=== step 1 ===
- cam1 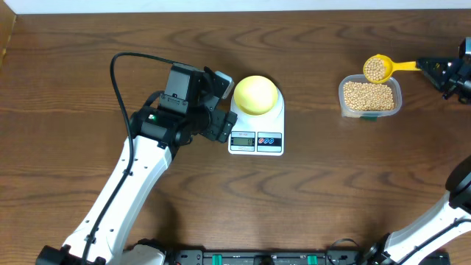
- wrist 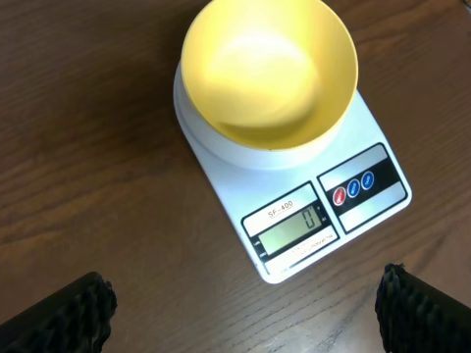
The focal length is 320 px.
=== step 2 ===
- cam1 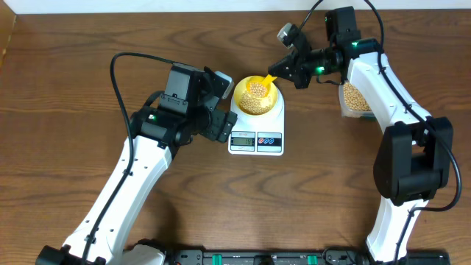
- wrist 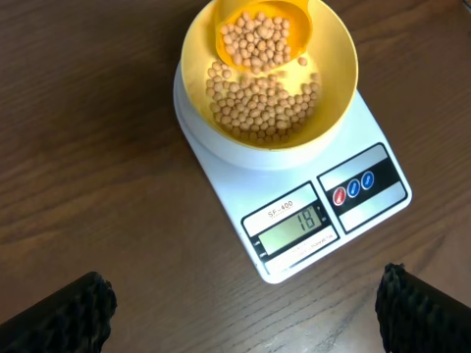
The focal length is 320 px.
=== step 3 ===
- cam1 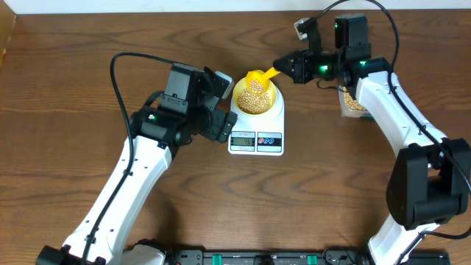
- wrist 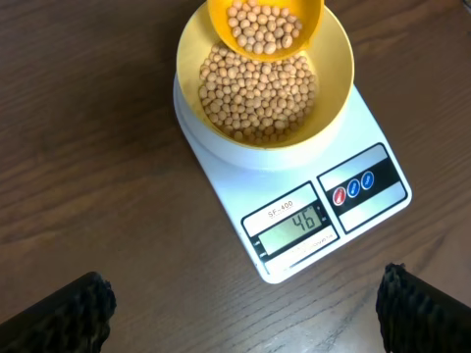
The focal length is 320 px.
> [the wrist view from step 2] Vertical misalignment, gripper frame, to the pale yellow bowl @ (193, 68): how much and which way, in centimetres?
4.3 cm up in the tool frame.
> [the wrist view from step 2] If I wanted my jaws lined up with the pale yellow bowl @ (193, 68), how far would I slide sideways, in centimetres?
Probably 3.6 cm to the left.
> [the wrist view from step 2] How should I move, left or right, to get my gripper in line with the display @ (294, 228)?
Right, as far as I can tell.
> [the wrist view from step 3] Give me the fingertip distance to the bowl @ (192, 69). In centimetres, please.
17.8 cm away.
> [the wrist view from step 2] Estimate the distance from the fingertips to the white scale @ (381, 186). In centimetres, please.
21.6 cm away.
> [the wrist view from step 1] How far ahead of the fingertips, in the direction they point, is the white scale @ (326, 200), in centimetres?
Approximately 16.1 cm.
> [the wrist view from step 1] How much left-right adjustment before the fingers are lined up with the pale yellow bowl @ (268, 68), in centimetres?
Close to 1.8 cm to the right.
